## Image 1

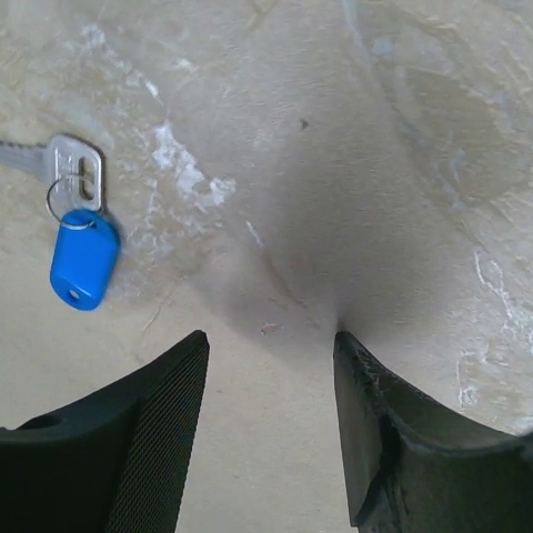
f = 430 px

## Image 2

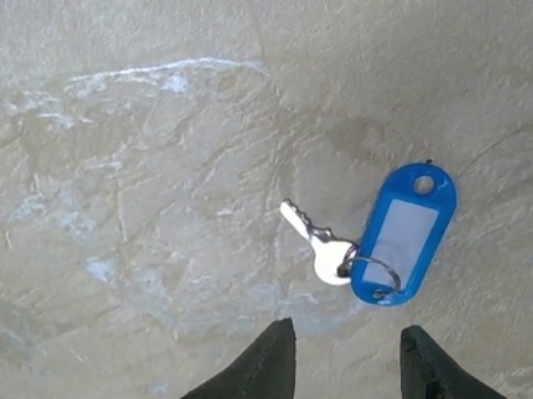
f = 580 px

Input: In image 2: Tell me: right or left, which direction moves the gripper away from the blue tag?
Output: Left
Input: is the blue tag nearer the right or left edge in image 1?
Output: Left
